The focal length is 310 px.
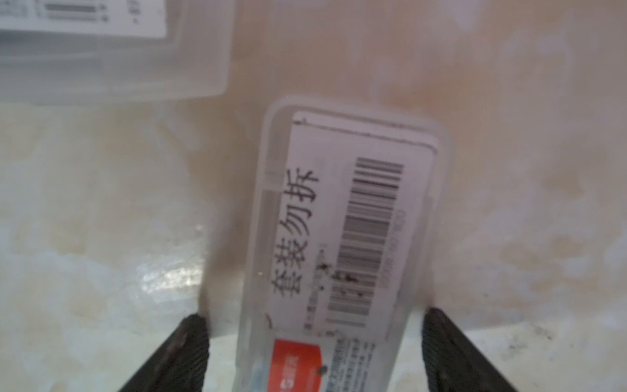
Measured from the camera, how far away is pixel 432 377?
9.9cm

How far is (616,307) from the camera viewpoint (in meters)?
0.10

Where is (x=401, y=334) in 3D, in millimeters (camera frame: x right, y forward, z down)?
(26, 96, 37)

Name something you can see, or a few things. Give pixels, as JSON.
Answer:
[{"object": "small clear case", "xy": [343, 248]}]

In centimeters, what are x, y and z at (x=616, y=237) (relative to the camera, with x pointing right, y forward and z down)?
(9.0, 9.3, 1.1)

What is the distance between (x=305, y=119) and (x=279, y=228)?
26 mm

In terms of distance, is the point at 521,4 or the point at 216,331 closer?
the point at 521,4

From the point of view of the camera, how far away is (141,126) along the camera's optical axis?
0.08 m

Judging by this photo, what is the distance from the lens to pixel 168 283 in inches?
3.94

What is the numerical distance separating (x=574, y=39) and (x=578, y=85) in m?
0.01

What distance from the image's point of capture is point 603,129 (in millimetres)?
81

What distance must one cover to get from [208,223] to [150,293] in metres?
0.03

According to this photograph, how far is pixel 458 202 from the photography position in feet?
0.29

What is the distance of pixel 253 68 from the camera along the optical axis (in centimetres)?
7.6

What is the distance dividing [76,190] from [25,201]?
0.61 inches

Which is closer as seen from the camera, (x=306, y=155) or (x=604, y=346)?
(x=306, y=155)

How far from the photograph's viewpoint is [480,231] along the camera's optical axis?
9.3 cm
